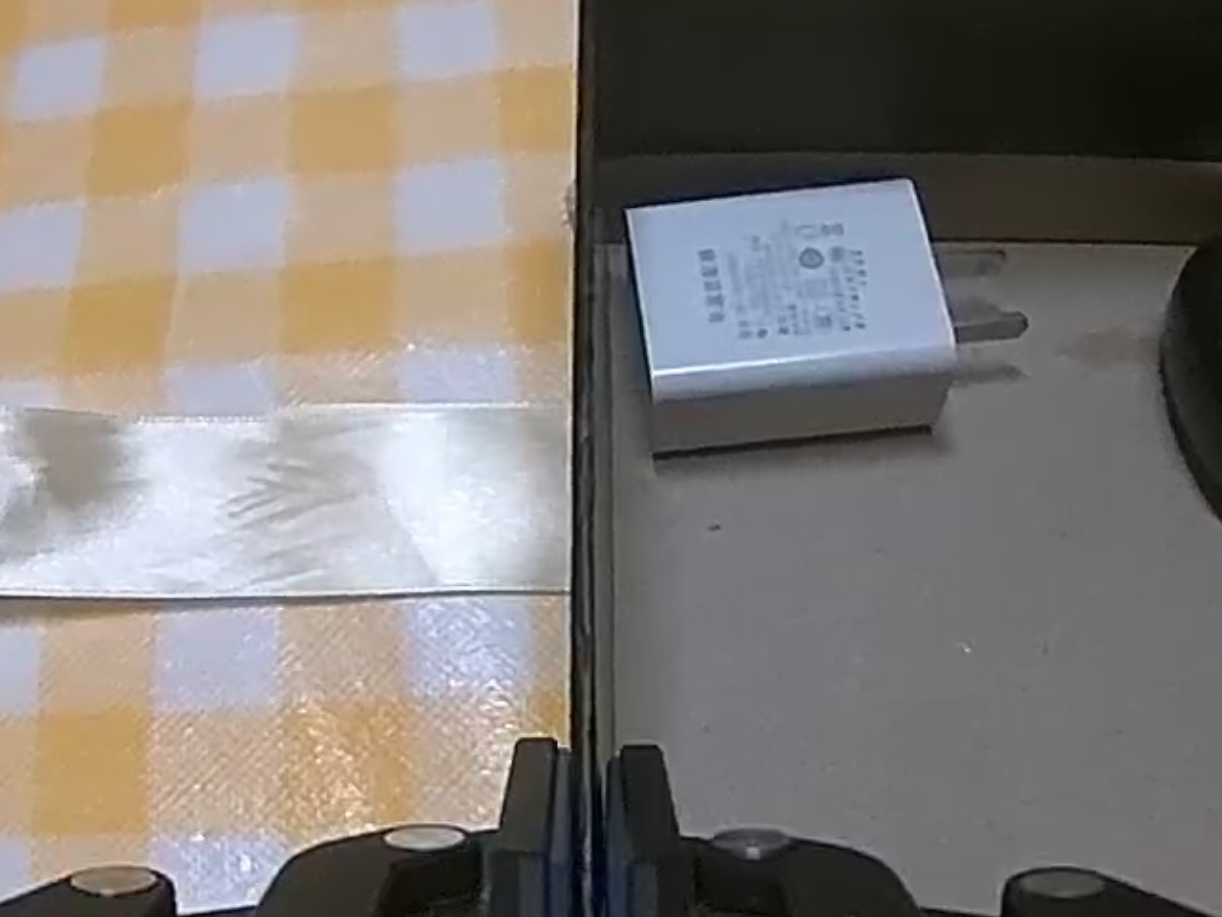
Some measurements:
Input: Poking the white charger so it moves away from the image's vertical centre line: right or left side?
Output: Left
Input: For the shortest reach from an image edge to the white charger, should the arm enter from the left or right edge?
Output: Right
